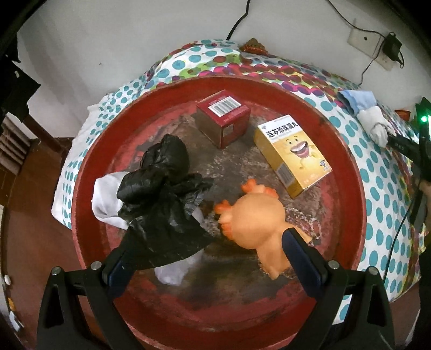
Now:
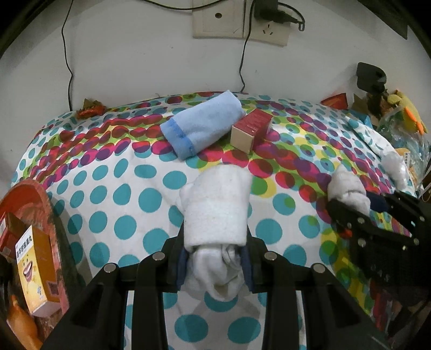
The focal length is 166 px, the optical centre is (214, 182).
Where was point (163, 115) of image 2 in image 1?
[326, 82]
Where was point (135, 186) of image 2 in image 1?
[342, 121]
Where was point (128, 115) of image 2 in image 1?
[300, 70]
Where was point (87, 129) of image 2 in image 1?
[265, 64]
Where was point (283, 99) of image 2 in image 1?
[378, 100]
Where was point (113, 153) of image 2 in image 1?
[312, 94]
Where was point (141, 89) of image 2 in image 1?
[303, 54]
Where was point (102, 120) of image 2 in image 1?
[276, 62]
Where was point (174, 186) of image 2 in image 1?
[355, 128]
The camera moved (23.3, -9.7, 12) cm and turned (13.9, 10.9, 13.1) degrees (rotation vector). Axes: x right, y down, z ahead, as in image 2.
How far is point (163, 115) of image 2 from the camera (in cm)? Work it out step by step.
In image 1: (326, 82)
Lens distortion: too large to triangulate
Depth by eye ≈ 24.2 cm
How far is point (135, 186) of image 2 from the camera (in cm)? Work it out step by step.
In image 1: (342, 121)
Lens distortion: too large to triangulate
Depth by eye ≈ 15.5 cm
